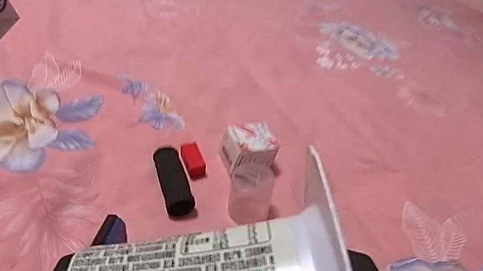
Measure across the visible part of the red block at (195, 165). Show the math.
Real span: about 4.9 cm
Edges: (187, 142), (200, 178)
Apparent span = sqrt((200 - 187)^2 + (178 - 142)^2) = 38 px
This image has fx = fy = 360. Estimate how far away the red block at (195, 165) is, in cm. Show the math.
Distance from the camera = focal length * real span / apparent span = 360 * 4.9 / 38 = 46.4 cm
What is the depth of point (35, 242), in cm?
32.4
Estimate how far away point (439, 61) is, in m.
0.850
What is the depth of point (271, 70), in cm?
64.9
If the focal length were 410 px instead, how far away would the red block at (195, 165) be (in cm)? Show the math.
Distance from the camera = focal length * real span / apparent span = 410 * 4.9 / 38 = 52.9 cm
